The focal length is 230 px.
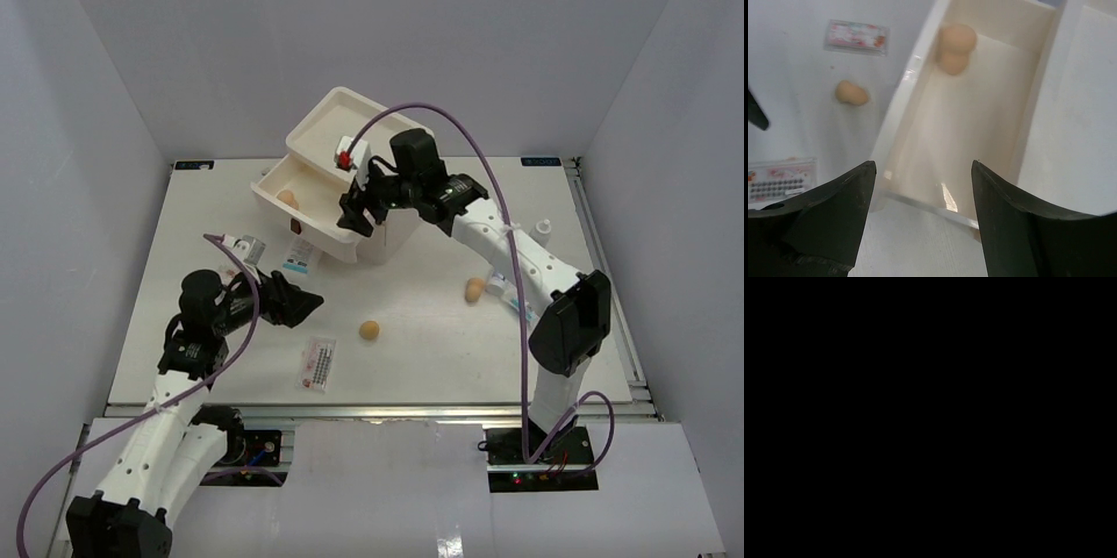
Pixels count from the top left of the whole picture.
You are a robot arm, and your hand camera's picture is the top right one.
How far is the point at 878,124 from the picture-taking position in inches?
16.63

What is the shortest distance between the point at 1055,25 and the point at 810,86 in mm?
409

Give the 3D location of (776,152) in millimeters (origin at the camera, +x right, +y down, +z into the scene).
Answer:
(-274, 18, 391)

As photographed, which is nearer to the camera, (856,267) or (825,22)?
(856,267)

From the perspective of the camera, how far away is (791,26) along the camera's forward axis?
17.85 inches

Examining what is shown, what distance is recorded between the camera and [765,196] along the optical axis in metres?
0.372

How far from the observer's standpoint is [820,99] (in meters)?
0.423

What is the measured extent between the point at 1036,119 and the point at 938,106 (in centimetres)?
10.9

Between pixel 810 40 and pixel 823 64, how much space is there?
0.061 meters

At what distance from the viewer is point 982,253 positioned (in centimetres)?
38.7

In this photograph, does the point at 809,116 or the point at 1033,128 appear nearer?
the point at 1033,128

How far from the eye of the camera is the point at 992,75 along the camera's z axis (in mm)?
285

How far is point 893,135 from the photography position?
18.7cm

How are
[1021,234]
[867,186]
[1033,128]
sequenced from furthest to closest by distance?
[1033,128] → [867,186] → [1021,234]

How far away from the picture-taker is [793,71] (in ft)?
1.414

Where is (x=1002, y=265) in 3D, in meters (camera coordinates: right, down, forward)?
(0.027, 0.048, 0.088)

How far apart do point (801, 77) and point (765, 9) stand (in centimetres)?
17.4
